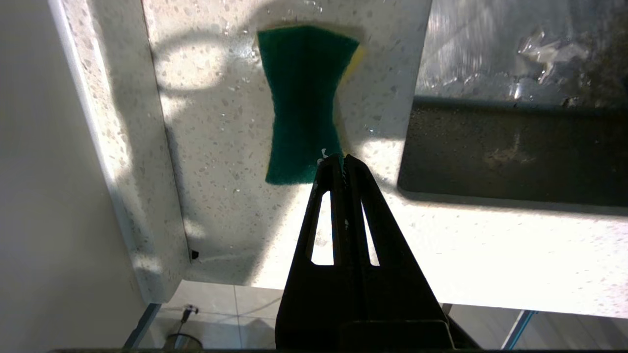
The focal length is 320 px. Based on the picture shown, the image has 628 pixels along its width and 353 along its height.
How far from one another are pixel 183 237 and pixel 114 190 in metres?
0.069

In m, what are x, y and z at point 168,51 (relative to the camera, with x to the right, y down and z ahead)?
(-0.079, -0.068, 0.168)

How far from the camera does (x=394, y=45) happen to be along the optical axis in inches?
6.64

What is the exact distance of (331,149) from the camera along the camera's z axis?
0.189m

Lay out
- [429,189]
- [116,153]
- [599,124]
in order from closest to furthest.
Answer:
[116,153], [429,189], [599,124]

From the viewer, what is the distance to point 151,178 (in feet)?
0.590

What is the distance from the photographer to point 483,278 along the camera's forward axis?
0.810 ft

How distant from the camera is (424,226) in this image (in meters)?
0.224

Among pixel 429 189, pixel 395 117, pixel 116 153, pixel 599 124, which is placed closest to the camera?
pixel 116 153

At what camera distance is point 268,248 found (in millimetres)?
233

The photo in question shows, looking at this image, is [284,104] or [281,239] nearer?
[284,104]

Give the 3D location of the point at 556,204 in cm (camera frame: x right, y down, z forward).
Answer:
(17.2, 1.7, 22.9)

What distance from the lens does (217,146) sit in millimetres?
195

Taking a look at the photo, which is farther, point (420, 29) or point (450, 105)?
point (450, 105)

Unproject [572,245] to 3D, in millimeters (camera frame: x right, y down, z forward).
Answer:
(186, 48, 231)

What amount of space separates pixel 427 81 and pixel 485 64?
0.056 m

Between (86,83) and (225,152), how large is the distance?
0.078 meters

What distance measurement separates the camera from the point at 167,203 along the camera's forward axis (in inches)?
7.87

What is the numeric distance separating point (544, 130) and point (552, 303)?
0.559ft

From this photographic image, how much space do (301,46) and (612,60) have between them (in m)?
0.331

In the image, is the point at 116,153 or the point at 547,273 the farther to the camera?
the point at 547,273

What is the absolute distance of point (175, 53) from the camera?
16.8 cm

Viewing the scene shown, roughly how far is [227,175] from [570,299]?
283 mm
